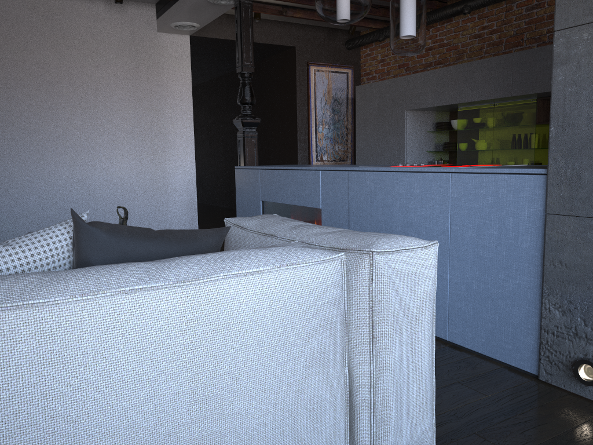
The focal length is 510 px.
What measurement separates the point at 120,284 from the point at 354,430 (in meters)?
0.81

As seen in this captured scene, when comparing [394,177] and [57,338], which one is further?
[394,177]

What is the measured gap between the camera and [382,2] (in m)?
6.16

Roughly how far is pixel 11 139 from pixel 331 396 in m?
5.31

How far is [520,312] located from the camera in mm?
2110

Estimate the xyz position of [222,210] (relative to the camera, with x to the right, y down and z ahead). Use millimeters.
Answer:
(-1330, -284, 9253)

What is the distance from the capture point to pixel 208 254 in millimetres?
1320

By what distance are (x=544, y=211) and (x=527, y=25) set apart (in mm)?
4075

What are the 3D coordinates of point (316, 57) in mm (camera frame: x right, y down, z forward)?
(281, -2364, 7223)

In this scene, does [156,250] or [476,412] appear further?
[476,412]

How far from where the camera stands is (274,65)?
761cm

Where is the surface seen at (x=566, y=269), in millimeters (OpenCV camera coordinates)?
(1004, 161, 1913)

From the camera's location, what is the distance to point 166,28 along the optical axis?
5.94 metres

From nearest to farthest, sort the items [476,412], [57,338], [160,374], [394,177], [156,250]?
1. [57,338]
2. [160,374]
3. [156,250]
4. [476,412]
5. [394,177]

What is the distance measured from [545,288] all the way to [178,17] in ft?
15.8

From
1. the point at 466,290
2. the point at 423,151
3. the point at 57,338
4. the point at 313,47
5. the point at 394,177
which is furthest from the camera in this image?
the point at 313,47

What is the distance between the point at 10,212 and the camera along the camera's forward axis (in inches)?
217

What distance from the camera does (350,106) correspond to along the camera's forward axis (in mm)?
7541

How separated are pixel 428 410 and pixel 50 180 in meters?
5.28

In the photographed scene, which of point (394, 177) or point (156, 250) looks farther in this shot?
point (394, 177)

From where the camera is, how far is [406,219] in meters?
2.66

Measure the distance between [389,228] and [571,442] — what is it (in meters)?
1.39

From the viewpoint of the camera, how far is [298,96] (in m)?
7.14
